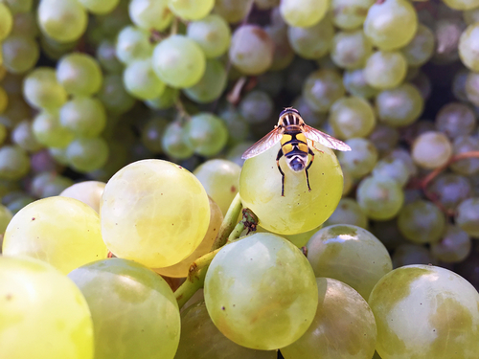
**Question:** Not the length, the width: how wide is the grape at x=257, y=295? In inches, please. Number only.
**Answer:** 0.7

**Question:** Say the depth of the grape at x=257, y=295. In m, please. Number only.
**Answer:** 0.076

